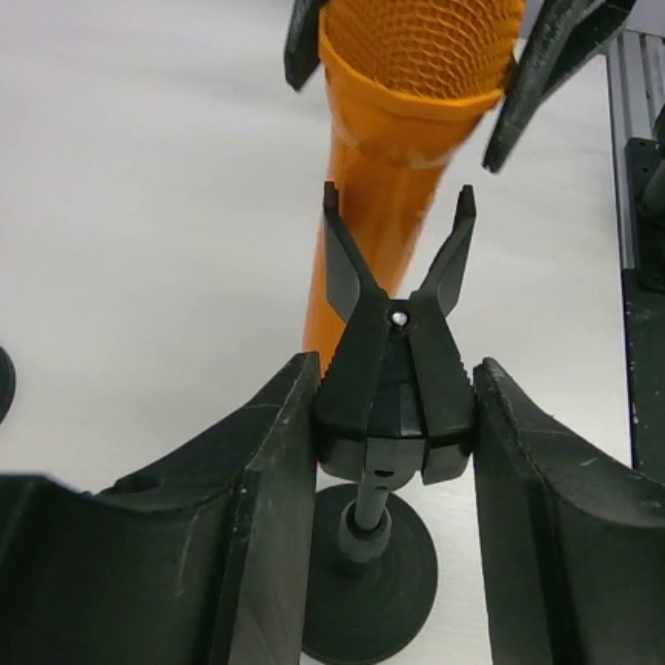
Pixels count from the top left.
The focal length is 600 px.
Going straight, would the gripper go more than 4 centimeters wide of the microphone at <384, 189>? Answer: Nope.
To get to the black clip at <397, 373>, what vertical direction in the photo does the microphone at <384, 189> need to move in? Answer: Down.
